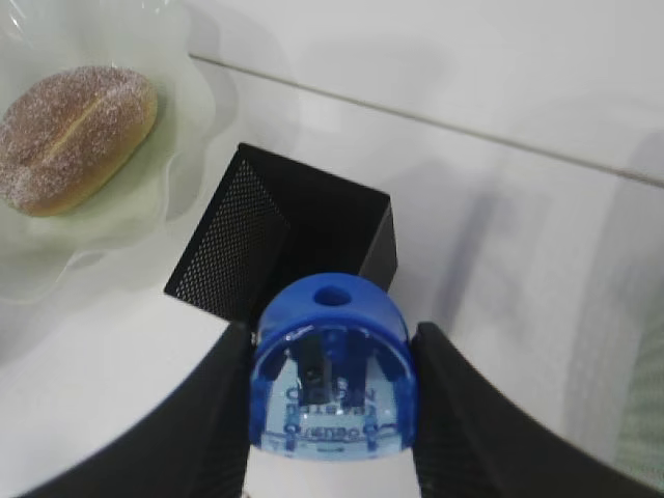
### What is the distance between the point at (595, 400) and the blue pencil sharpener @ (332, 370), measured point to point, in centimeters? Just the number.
22.6

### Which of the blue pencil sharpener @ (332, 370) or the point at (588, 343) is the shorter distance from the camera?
blue pencil sharpener @ (332, 370)

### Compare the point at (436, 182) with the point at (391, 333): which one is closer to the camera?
point at (391, 333)

